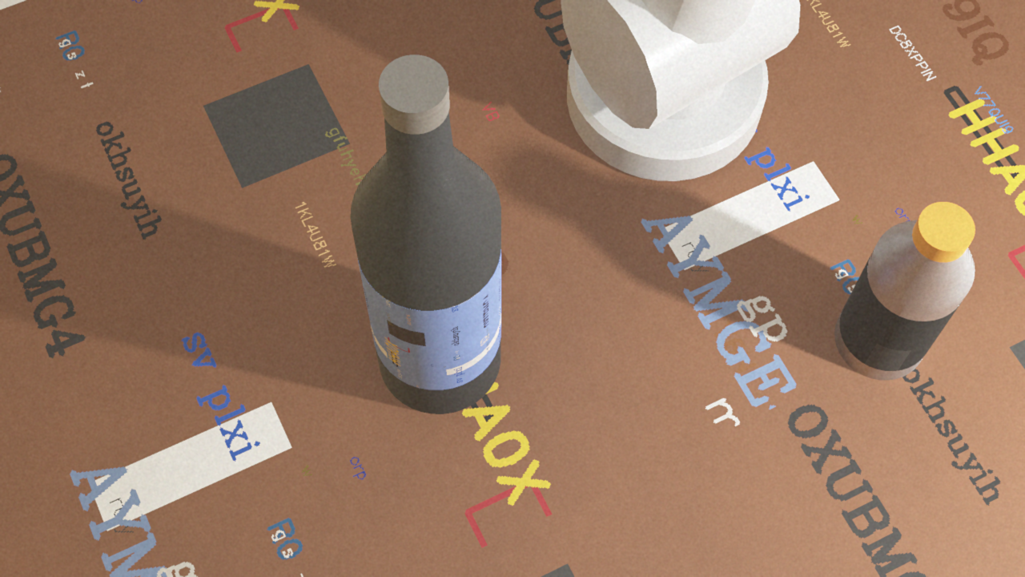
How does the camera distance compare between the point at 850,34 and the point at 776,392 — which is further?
the point at 850,34

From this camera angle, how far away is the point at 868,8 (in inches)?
39.46

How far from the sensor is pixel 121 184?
936 millimetres

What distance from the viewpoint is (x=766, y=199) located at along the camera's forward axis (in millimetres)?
935

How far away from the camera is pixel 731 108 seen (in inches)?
36.37

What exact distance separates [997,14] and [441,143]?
0.54 m

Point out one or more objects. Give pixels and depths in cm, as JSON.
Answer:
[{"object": "bottle", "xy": [907, 292], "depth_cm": 78.4}]

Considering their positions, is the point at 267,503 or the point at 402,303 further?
the point at 267,503

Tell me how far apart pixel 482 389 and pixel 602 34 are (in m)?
0.23

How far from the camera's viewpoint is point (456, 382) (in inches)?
32.55

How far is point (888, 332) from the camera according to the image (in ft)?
2.70

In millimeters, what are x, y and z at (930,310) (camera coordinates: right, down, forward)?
(231, 12, 788)

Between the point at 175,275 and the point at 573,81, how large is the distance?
28.6 cm

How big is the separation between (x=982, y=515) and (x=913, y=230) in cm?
19.1

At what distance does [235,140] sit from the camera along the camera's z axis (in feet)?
3.12

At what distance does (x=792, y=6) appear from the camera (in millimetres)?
859

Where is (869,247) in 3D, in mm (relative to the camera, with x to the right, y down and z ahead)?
(230, -27, 920)
